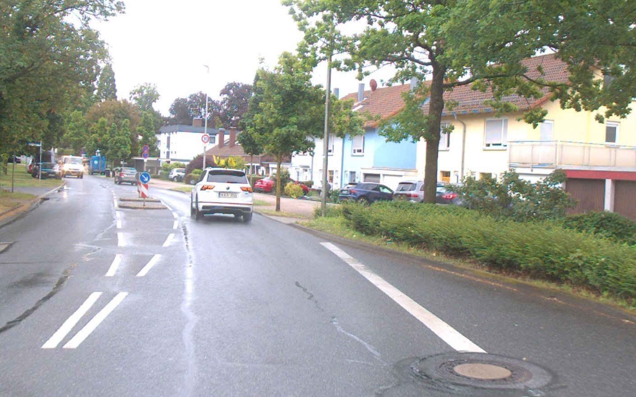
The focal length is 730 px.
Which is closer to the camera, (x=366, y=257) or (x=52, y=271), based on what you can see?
(x=52, y=271)

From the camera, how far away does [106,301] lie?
28.2 feet

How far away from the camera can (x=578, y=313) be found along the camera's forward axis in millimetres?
8361

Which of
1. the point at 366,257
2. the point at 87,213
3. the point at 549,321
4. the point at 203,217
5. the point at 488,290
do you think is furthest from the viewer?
the point at 87,213

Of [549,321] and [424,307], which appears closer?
[549,321]

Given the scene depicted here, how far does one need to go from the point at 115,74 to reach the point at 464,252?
21.0 m

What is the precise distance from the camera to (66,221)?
70.2 ft

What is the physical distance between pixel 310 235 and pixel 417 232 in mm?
4501

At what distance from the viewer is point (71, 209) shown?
27.5 metres

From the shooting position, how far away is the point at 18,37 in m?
26.1

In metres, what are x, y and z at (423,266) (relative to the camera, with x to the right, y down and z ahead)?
(1.79, 1.09, 12.40)

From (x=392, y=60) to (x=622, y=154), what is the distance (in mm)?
16748

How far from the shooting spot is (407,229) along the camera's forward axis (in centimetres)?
1441

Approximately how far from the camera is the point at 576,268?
9721mm

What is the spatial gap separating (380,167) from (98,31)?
78.9 feet

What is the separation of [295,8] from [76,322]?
12.9 meters

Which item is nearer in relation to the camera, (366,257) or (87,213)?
(366,257)

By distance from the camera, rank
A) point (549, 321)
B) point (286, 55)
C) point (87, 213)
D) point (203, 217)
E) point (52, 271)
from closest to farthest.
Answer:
point (549, 321)
point (52, 271)
point (203, 217)
point (87, 213)
point (286, 55)

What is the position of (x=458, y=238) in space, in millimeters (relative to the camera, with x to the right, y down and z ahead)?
(2402, 643, 12475)

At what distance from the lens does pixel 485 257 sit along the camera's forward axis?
11.8 metres

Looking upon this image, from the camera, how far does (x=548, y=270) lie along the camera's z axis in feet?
34.4

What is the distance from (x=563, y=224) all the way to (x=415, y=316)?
377 cm

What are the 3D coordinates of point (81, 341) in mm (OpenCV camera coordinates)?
(-2141, 1230, 6584)
